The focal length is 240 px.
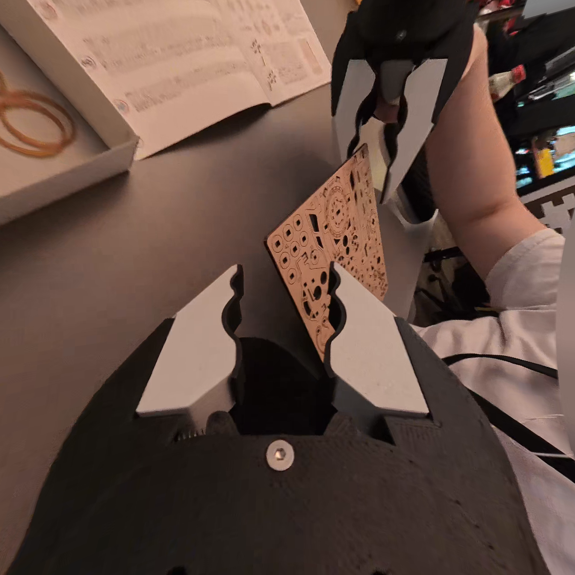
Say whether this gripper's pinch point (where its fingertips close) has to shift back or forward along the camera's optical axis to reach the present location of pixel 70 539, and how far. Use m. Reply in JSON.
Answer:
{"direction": "back", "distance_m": 0.113}

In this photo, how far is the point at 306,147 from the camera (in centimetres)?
26.0

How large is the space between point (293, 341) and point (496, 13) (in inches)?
53.22

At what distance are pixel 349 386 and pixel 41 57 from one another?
205 mm

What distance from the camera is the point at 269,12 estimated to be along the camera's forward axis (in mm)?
248

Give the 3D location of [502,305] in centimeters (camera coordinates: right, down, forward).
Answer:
(32.0, 2.7, 35.9)

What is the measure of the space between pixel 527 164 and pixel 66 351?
16.834 ft

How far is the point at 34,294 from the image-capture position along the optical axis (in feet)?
0.376

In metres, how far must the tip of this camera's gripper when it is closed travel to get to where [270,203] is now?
0.090

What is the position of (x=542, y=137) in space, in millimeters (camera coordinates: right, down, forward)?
(3373, -1993, 3195)

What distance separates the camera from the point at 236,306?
0.348ft

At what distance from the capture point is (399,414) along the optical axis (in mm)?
62

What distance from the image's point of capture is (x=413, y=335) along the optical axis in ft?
0.276

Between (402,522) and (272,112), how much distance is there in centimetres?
28.7

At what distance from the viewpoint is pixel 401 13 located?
0.175 m

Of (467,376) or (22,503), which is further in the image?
(467,376)

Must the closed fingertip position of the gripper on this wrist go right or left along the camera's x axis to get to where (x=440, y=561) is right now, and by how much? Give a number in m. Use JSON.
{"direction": "right", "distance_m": 0.024}

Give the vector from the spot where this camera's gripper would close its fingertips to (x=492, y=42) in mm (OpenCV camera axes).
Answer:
(1159, -1367, 1209)

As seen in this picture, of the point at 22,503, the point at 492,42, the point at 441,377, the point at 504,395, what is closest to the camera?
the point at 441,377

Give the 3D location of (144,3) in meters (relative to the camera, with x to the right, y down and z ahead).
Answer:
(-0.093, -0.183, 0.156)

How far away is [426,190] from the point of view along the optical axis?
0.424m

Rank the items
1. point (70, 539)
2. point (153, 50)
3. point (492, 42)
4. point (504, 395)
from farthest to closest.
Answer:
point (492, 42), point (504, 395), point (153, 50), point (70, 539)

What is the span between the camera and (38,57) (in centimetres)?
12.1

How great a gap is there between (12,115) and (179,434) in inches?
6.71

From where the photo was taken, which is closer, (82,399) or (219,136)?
(82,399)

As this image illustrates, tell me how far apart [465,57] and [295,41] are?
192mm

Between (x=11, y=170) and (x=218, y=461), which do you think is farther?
(x=11, y=170)
